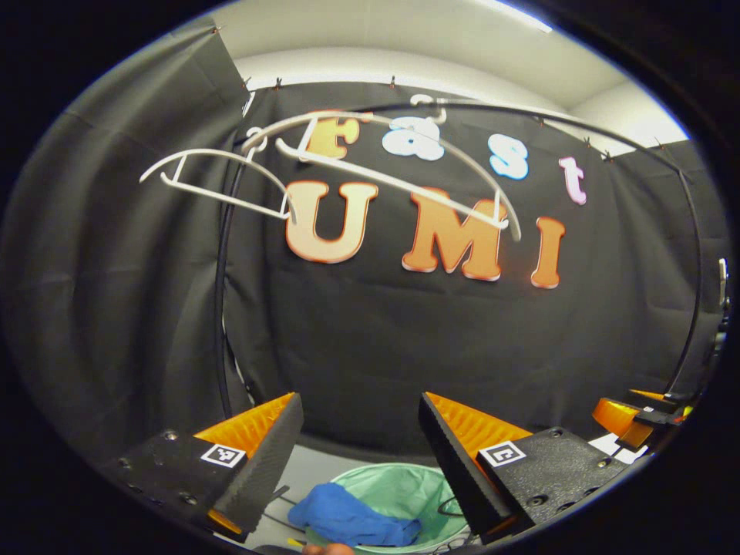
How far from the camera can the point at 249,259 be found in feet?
2.64

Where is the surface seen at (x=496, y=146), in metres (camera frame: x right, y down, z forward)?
(0.478, -0.560, 0.710)

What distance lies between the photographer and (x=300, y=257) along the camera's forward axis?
2.619 feet

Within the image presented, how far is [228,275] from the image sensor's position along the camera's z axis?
2.648 ft

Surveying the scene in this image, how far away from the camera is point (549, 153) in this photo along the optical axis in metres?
0.70

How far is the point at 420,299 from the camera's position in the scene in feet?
2.56

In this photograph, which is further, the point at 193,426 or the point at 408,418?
the point at 408,418

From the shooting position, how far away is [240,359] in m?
0.84

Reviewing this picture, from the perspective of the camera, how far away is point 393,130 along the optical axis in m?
0.74

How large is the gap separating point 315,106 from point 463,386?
1398 millimetres

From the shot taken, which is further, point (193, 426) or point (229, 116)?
point (229, 116)

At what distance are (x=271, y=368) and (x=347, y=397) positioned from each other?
13.28 inches

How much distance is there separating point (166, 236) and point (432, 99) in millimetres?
1099

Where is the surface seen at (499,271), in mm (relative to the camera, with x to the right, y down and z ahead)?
(431, -23, 738)

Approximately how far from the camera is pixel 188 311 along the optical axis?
2.142 feet

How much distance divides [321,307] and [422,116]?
0.90m
